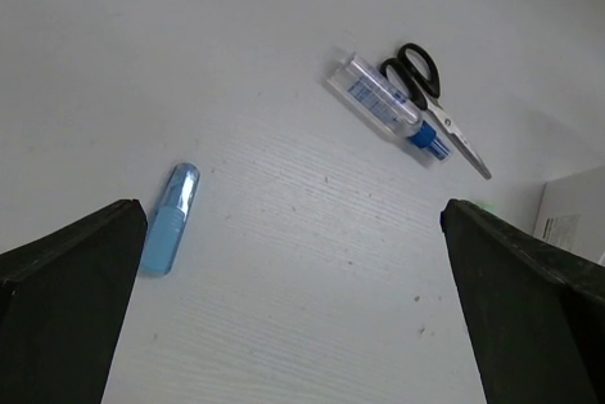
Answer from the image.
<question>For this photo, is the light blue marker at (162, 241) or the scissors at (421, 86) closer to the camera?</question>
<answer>light blue marker</answer>
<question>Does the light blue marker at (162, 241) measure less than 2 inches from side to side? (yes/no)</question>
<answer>yes</answer>
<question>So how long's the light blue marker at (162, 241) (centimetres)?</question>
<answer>8.3</answer>
